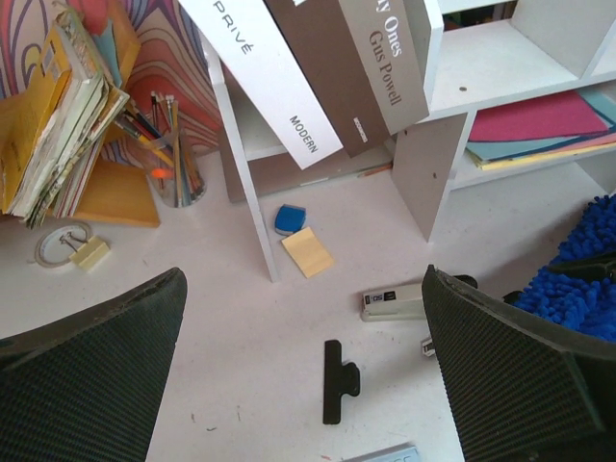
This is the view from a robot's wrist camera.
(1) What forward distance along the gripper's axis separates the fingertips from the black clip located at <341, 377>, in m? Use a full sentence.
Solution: Counting only the direction the gripper points, the black clip located at <341, 377> is ahead of the jaw tips by 0.076 meters.
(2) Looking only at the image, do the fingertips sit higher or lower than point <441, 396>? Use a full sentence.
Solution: The fingertips are higher in the image.
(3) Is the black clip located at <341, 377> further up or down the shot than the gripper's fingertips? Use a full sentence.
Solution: The black clip located at <341, 377> is further down in the shot.
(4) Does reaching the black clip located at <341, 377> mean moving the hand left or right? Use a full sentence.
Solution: Aligning the TCP with the black clip located at <341, 377> requires a shift to the right.
